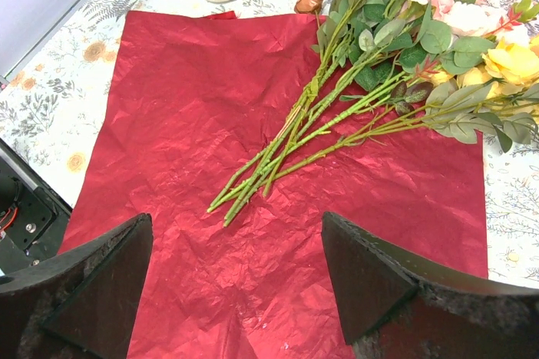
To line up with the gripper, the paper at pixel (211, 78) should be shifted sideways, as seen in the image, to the right.
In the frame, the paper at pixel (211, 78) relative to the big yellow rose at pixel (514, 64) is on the left.
